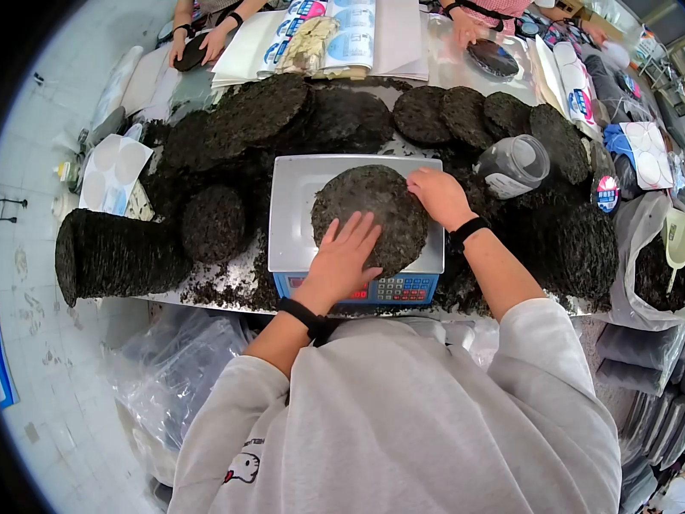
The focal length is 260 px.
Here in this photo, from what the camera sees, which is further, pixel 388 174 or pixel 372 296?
pixel 372 296

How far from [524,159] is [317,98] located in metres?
0.549

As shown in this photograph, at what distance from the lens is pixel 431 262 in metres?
0.486

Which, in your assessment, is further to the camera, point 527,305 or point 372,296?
point 372,296

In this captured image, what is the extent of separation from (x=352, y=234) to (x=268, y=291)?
1.090 ft

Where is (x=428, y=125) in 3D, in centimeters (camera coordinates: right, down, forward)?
(22.1, -36.2, 62.1)

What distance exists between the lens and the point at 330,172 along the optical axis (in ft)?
1.594

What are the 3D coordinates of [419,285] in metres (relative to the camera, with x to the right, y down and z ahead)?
(0.158, 0.057, 0.521)

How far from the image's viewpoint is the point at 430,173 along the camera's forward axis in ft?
1.321

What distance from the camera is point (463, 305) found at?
2.132ft

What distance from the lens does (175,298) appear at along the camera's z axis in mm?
707

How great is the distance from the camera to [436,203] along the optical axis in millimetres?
388

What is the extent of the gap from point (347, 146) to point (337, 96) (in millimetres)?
151

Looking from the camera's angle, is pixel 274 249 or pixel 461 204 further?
pixel 274 249

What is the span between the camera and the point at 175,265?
64.3 cm

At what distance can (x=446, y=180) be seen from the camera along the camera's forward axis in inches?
15.65

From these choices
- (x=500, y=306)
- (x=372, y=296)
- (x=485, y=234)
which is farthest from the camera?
(x=372, y=296)

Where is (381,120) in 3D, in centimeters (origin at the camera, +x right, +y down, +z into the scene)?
(9.5, -37.7, 64.7)

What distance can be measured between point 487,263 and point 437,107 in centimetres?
52.6

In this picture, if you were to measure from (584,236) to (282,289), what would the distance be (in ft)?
2.115

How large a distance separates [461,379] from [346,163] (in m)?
0.419

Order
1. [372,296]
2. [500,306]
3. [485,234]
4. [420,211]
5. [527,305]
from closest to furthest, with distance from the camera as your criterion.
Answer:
[527,305] < [500,306] < [485,234] < [420,211] < [372,296]

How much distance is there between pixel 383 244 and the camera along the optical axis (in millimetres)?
457
